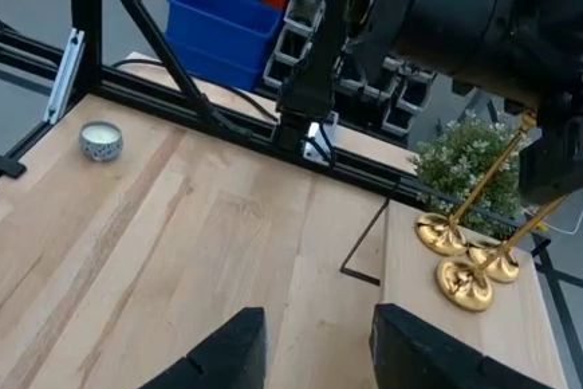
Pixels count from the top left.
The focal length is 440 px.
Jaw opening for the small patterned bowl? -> approximately 0.060m
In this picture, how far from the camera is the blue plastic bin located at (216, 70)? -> approximately 2.354m
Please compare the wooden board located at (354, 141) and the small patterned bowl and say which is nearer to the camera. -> the small patterned bowl
